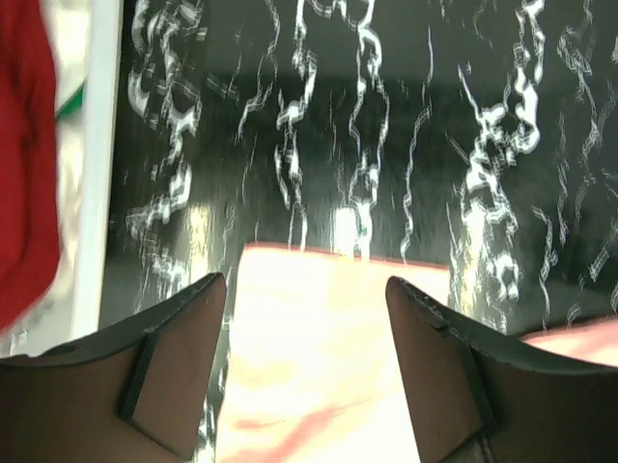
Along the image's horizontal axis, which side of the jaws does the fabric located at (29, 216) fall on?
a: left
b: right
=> a
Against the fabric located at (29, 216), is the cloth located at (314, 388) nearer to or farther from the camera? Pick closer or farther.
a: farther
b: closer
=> a
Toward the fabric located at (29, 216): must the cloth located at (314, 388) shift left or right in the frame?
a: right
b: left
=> b
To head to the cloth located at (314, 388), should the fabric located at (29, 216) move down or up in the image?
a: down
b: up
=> a
